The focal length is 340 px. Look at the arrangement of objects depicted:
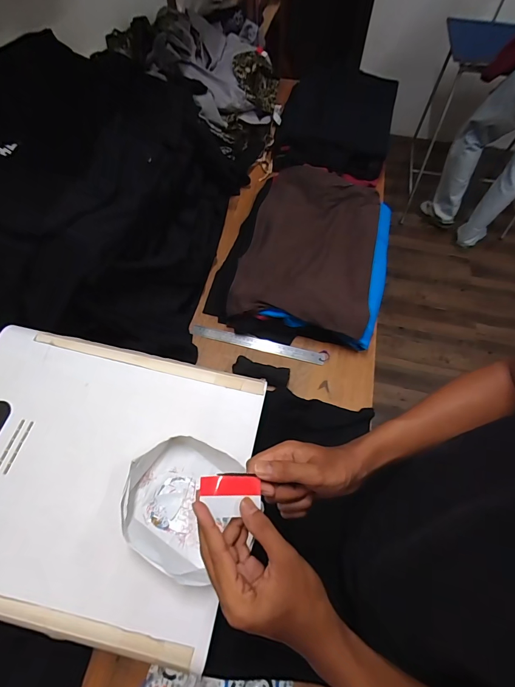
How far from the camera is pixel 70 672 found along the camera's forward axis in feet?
1.775

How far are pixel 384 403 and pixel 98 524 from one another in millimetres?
1355

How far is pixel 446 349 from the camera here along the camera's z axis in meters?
1.719

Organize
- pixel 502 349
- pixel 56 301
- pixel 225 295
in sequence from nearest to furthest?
pixel 56 301 → pixel 225 295 → pixel 502 349

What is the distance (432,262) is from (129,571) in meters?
2.048

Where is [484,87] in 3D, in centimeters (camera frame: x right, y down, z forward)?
(111.4, -125.4, 166.3)

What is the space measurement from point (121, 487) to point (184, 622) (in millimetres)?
199

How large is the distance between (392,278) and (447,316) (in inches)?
13.65

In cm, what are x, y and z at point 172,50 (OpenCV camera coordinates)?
(-24.8, -85.6, 99.4)

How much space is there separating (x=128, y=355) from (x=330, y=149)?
0.832 m

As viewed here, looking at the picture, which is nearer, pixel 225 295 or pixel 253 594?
pixel 253 594

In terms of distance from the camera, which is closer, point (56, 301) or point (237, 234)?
point (56, 301)

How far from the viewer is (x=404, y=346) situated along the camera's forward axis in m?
1.703

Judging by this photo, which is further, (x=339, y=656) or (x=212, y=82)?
(x=212, y=82)

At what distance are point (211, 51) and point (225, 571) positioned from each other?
1361mm

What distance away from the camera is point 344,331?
2.498 ft

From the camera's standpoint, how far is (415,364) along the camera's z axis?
5.449ft

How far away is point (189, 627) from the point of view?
0.441 metres

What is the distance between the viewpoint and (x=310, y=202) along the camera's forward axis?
950mm

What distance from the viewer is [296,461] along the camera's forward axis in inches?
14.56

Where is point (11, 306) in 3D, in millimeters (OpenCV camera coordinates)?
(-472, -72, 653)

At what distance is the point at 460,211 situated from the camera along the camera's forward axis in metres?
2.035

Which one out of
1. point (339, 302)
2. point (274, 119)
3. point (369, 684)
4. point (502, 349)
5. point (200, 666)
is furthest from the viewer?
point (502, 349)
